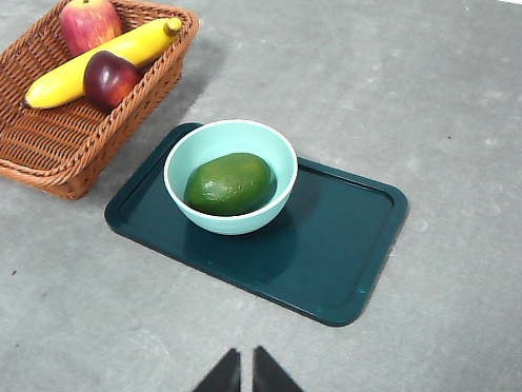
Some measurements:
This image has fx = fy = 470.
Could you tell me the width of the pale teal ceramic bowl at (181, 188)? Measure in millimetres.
Just about 115 millimetres.

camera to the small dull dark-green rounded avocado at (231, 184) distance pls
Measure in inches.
Somewhere near 16.6 inches.

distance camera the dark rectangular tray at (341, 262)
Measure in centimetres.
42.4 centimetres from the camera.

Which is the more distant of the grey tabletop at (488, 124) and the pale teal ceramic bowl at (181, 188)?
I think the grey tabletop.

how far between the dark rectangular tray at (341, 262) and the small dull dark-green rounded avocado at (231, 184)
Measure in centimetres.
12.1 centimetres or so.

